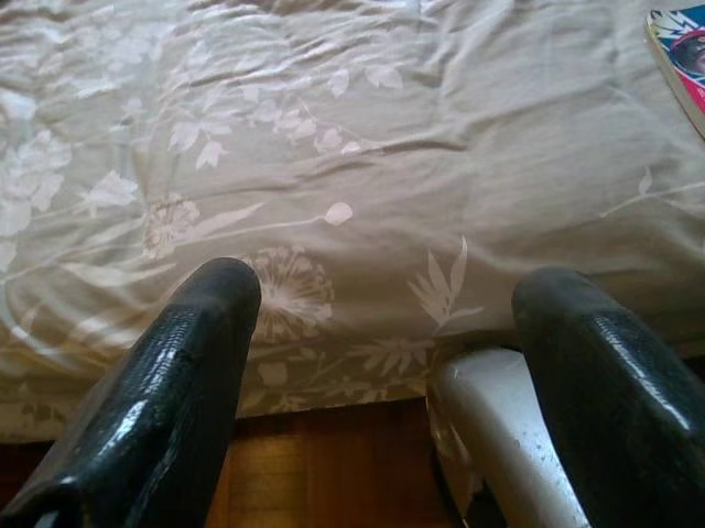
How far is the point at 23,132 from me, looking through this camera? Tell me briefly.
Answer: 42.7 centimetres.
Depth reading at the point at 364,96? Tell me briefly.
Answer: 36.6 centimetres or so.
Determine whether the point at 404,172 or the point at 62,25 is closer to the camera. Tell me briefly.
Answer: The point at 404,172, it seems.
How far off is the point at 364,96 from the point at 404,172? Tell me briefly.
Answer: ~8.7 centimetres
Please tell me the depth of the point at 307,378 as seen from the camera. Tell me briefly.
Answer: Roughly 38.2 centimetres from the viewpoint.
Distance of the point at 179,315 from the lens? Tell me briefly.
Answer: 7.1 centimetres or so.
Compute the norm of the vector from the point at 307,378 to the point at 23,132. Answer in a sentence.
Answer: My estimate is 36.4 centimetres.
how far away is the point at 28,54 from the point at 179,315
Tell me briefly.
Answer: roughly 57.3 centimetres
